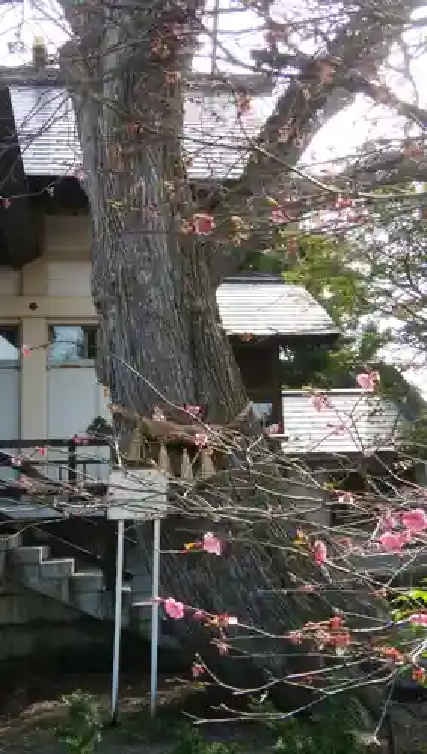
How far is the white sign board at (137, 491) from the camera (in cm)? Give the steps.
Opposite edges: (106, 494), (167, 494)
Actual size ≈ 32.0 cm
Size in the image = 167 − 106 = 61 px
Focal length ≈ 970 px
Depth = focal length × actual size / size in the image = 970 × 32.0 / 61 = 508.9 cm
